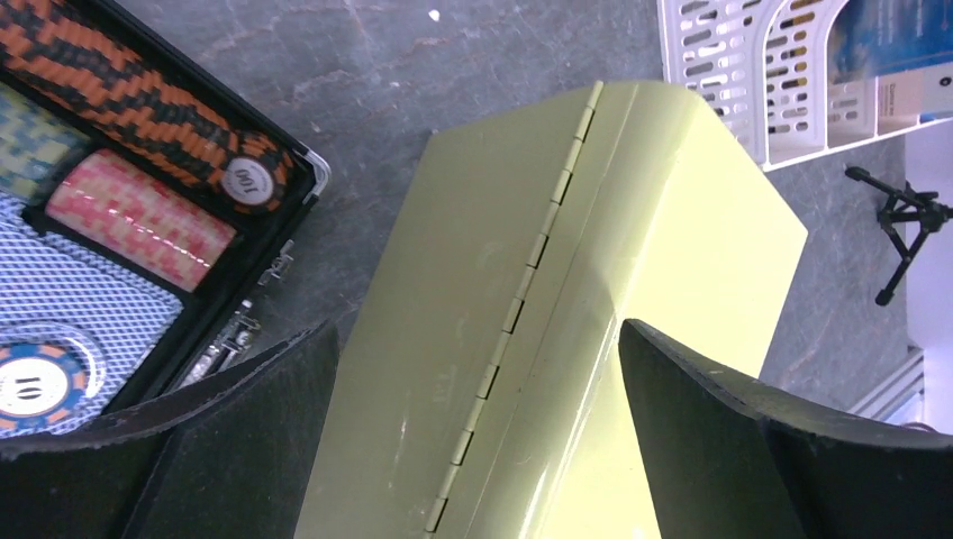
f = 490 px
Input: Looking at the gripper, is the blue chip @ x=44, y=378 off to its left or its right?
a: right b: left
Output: b: left
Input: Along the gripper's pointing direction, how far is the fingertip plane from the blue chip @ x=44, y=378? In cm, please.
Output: 2.3 cm
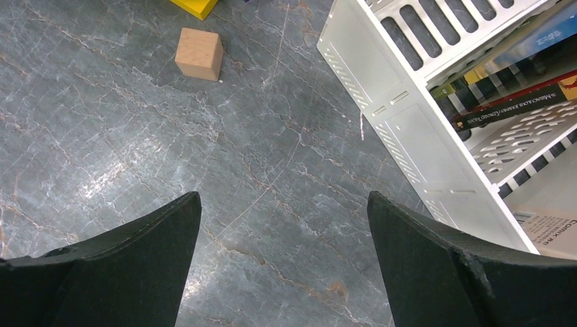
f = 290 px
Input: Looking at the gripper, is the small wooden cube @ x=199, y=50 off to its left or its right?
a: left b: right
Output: a: left
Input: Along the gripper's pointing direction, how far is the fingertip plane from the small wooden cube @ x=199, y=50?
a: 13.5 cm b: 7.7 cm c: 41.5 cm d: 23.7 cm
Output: a: 13.5 cm
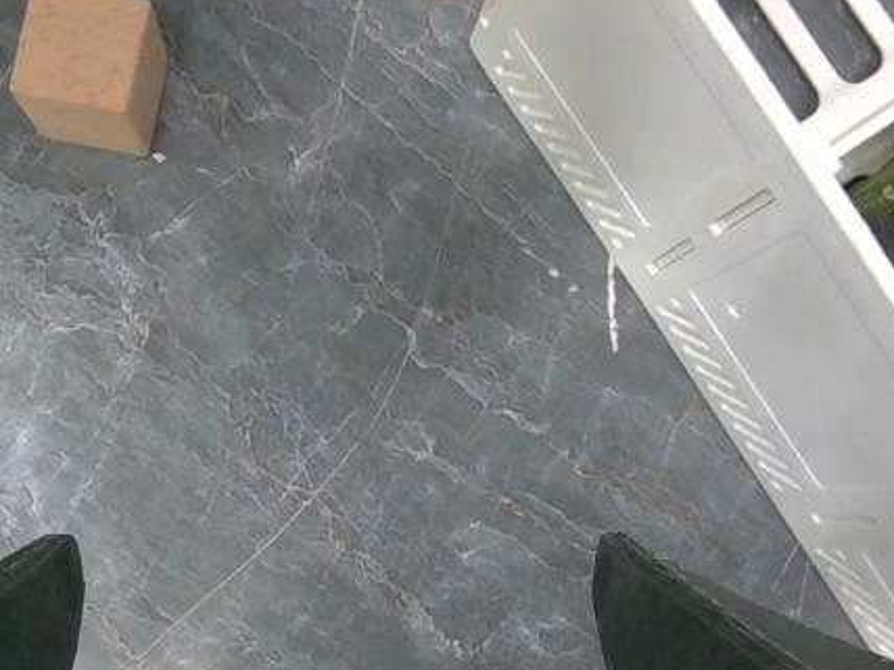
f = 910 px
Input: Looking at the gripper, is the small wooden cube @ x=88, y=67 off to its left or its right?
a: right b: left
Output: b: left
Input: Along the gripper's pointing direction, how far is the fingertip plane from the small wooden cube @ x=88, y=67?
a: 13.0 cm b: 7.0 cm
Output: a: 13.0 cm
